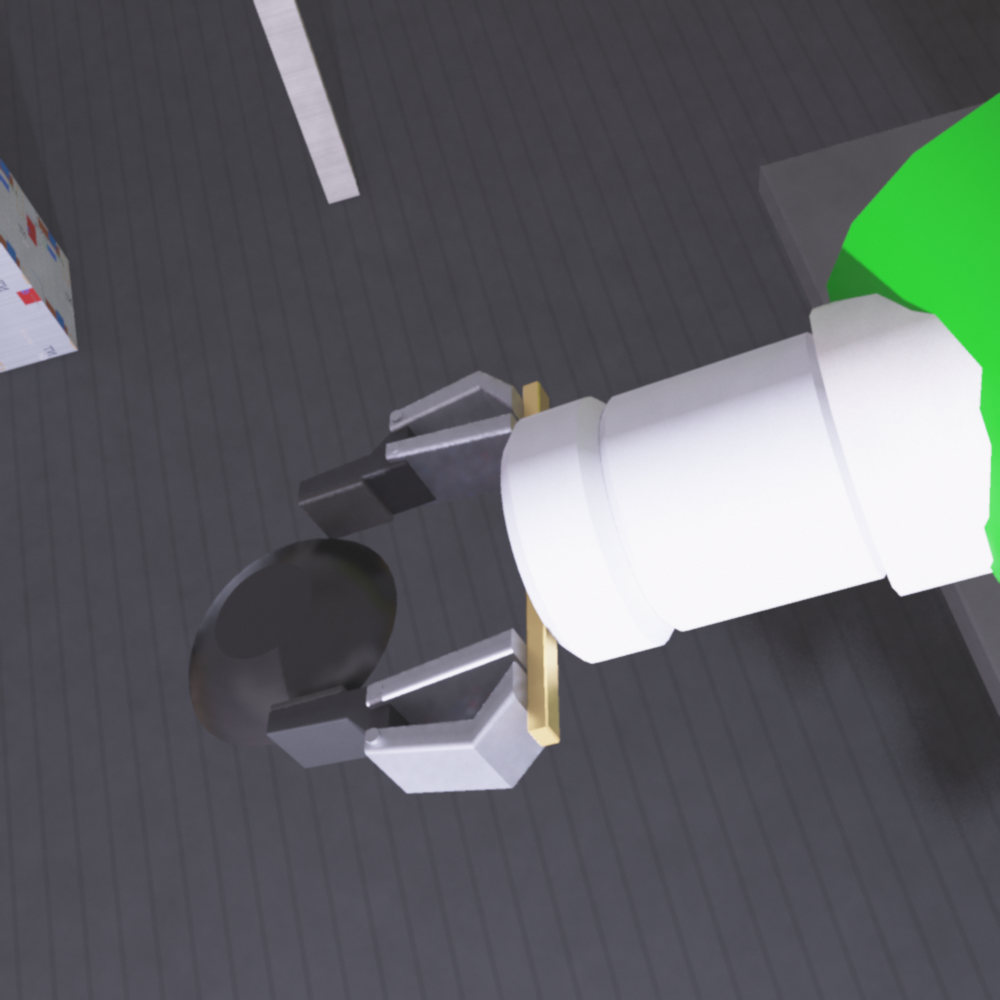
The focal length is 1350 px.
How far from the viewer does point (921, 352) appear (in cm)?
33.5

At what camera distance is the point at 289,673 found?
415 millimetres

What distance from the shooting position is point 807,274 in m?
0.917

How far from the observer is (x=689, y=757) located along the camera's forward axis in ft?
4.650

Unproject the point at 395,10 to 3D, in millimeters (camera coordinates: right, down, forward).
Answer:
(-157, -734, 2021)

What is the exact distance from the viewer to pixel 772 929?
132.4cm

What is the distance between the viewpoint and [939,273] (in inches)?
13.24

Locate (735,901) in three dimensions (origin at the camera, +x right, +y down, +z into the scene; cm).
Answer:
(23.5, 40.0, 134.1)

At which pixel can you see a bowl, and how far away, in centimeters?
(290, 634), 42.0 centimeters

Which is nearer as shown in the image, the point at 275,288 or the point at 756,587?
the point at 756,587

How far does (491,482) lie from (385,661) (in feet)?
3.590

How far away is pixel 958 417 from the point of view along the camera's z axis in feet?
1.078

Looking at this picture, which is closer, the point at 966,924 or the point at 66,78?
the point at 966,924

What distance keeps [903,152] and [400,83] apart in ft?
3.754

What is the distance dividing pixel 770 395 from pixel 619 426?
1.68 inches

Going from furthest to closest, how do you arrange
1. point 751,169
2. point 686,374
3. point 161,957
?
point 751,169 → point 161,957 → point 686,374

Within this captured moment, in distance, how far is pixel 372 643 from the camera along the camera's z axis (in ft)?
1.379

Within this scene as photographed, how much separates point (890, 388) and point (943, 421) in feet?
0.050
